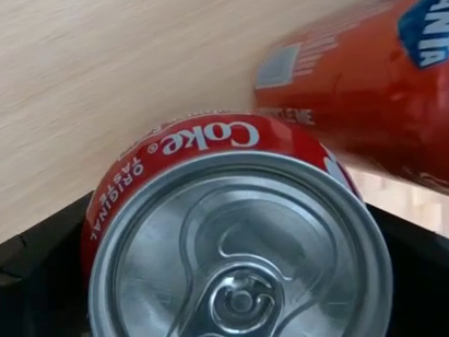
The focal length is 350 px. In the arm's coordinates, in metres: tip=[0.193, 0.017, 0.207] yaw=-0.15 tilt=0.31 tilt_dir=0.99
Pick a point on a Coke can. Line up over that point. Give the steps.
Coke can: at (237, 239)
Spot straight below the gripper: (219, 202)
Error right in the picture ≈ -0.006 m (measured parallel to the ground, though from here the point appears right of the landing spot)
Error up in the picture ≈ 0.003 m
Picture right, in the arm's axes = (cos(yaw), sin(yaw)) = (cos(-0.15), sin(-0.15)) = (0.989, -0.149)
Picture up, in the arm's axes = (-sin(yaw), cos(yaw)) = (0.149, 0.989)
Move = error right × picture right + error up × picture up = -0.006 × (0.989, -0.149) + 0.003 × (0.149, 0.989) = (-0.005, 0.004) m
Goal = tip + move = (0.193, 0.017) + (-0.005, 0.004) = (0.188, 0.021) m
Length of the move = √((-0.005)² + 0.004²) = 0.006 m
Lined up already (within 0.02 m)? 0.006 < 0.02, so yes
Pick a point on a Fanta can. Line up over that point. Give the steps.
Fanta can: at (416, 73)
Spot straight below the gripper: (219, 202)
Error right in the picture ≈ 0.036 m
Error up in the picture ≈ 0.037 m
Picture right, in the arm's axes = (cos(yaw), sin(yaw)) = (cos(-0.15), sin(-0.15)) = (0.989, -0.149)
Picture up, in the arm's axes = (-sin(yaw), cos(yaw)) = (0.149, 0.989)
Move = error right × picture right + error up × picture up = 0.036 × (0.989, -0.149) + 0.037 × (0.149, 0.989) = (0.041, 0.031) m
Goal = tip + move = (0.193, 0.017) + (0.041, 0.031) = (0.234, 0.048) m
Length of the move = √(0.041² + 0.031²) = 0.051 m
Lined up already (within 0.02 m)? 0.051 ≥ 0.02, so no
